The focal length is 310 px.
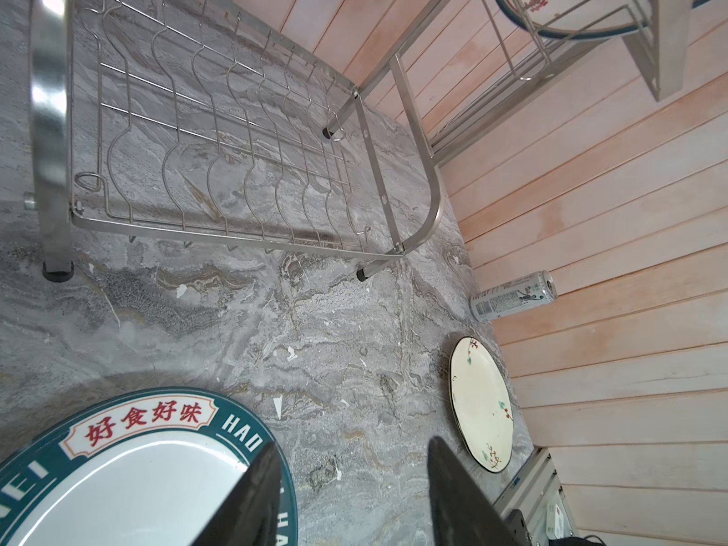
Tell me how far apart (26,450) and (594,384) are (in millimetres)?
807

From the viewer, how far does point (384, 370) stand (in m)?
0.403

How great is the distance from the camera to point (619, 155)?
613mm

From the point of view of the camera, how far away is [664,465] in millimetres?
556

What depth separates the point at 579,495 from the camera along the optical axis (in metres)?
0.635

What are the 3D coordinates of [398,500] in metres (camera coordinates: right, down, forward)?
(0.039, 0.244, 0.346)

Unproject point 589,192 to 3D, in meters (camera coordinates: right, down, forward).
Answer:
(0.457, -0.151, 0.640)

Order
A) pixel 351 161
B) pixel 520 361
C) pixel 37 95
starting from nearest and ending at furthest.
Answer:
pixel 37 95 < pixel 351 161 < pixel 520 361

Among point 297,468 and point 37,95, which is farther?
point 297,468

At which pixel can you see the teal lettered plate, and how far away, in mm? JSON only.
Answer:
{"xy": [115, 472], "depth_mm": 194}

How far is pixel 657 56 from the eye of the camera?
18.2cm

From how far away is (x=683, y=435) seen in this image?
54.2cm

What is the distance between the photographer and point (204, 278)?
28.0 cm

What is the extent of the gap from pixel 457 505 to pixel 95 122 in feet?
1.195

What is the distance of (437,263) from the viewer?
24.12 inches

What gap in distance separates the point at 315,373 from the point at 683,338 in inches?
25.41

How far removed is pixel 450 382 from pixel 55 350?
1.478ft

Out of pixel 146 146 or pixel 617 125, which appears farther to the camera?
pixel 617 125
